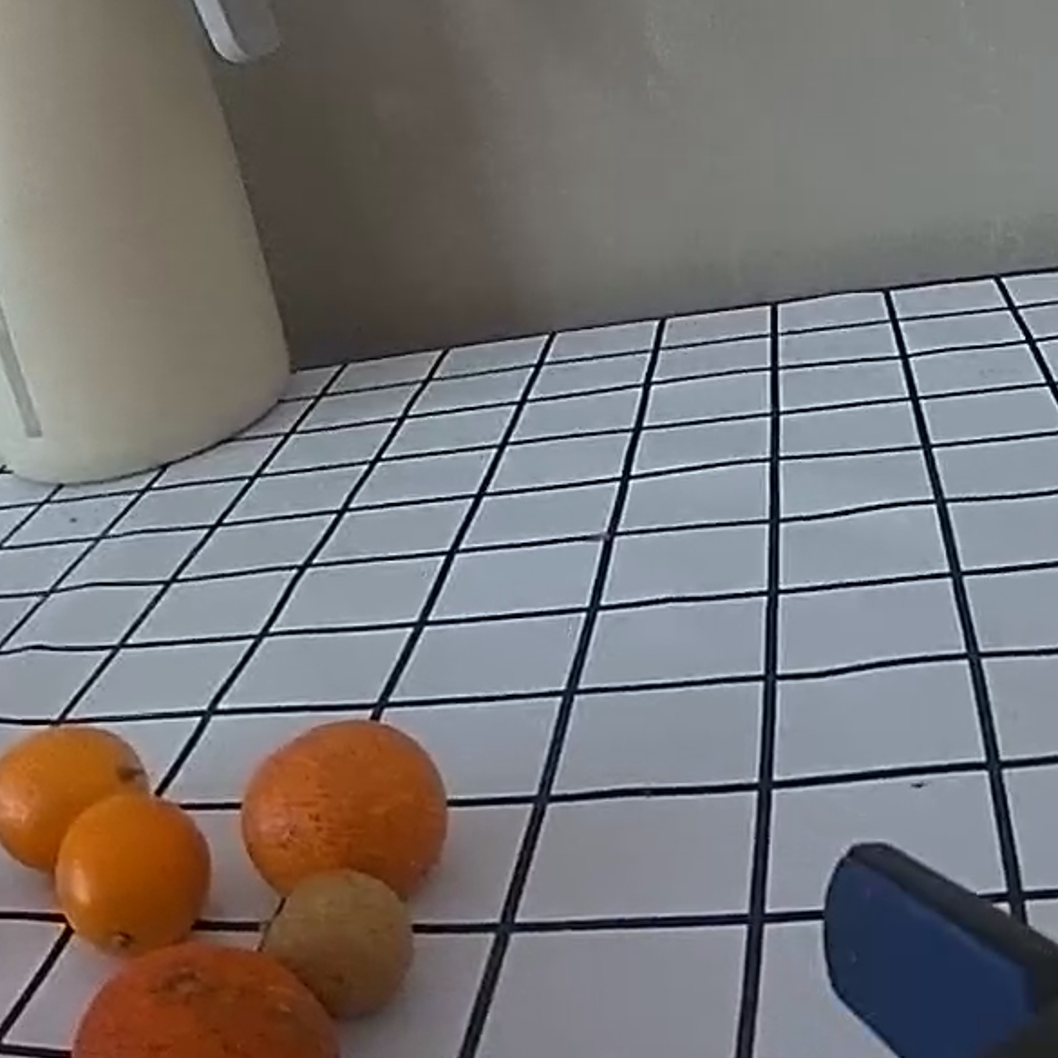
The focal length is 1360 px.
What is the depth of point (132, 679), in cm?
37.2
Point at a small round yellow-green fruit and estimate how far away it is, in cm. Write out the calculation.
Pixel: (340, 934)
Edges: (292, 887), (399, 986)
Size in pixels = sqrt((399 - 292)**2 + (986 - 887)**2) = 146 px
Actual size ~ 2.5 cm
Distance from the camera = focal length * actual size / size in pixels = 1360 * 2.5 / 146 = 23.3 cm
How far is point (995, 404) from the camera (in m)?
0.398
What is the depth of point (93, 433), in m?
0.515
